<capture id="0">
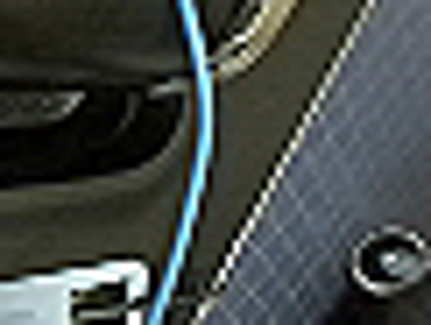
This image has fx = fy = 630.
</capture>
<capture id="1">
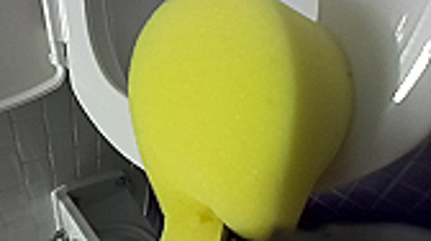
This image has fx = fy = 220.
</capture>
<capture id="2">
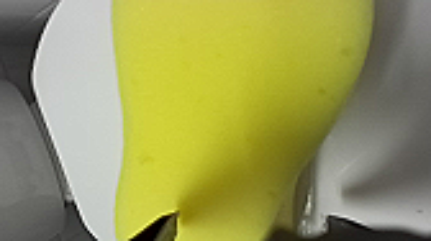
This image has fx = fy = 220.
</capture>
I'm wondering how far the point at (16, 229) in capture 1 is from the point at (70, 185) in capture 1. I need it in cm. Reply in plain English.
Somewhere around 21cm.

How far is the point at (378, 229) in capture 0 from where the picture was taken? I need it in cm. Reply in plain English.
That's 129cm.

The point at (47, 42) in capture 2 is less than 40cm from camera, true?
Yes

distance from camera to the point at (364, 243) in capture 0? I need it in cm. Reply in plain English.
The point at (364, 243) in capture 0 sits about 126cm away.

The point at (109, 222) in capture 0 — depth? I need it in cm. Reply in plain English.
31cm from the camera.

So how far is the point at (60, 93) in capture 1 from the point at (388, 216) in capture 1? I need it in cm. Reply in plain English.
I'd say 89cm.

